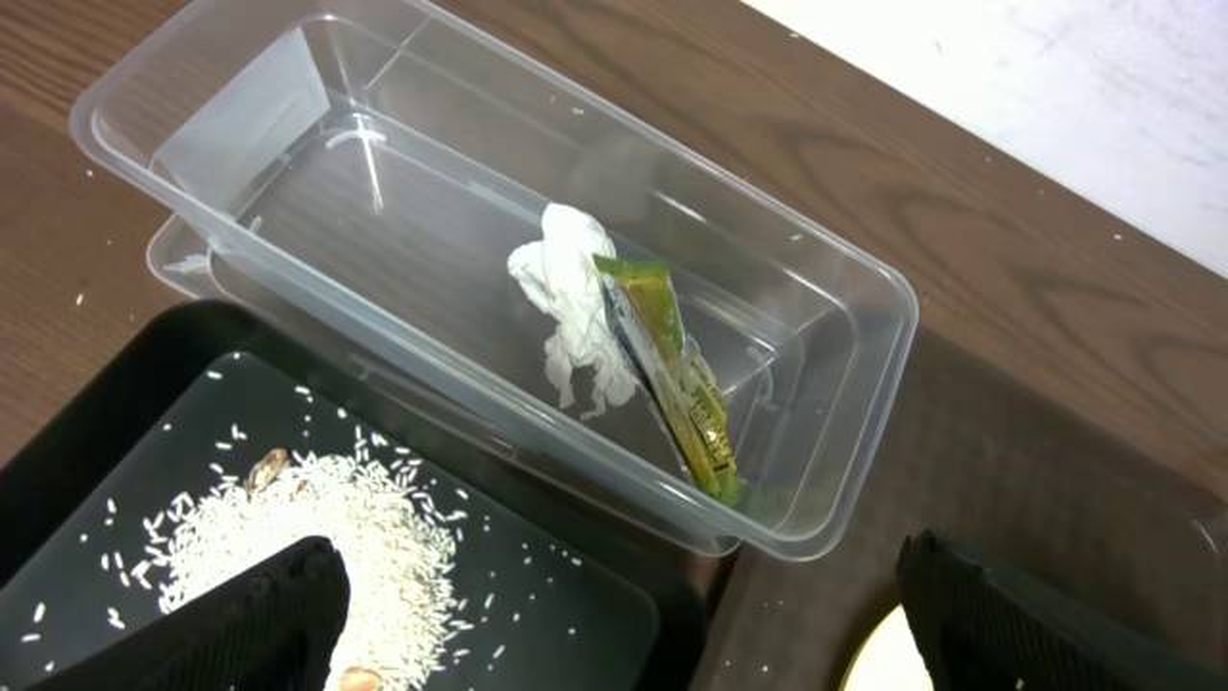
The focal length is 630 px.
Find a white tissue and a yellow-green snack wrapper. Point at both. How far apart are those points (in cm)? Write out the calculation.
White tissue: pixel (551, 269), depth ≈ 31.2 cm
Yellow-green snack wrapper: pixel (637, 288), depth ≈ 31.1 cm
Gap across the image ≈ 4.4 cm
Depth gap = 31.2 − 31.1 = 0.1 cm
Distance = √(gap across the image² + depth gap²) = √(4.4² + 0.1²) = 4.4 cm
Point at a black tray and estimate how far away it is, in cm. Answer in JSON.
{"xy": [616, 597], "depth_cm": 29.7}
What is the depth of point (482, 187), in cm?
35.9
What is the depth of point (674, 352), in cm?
30.8
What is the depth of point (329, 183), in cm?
34.3
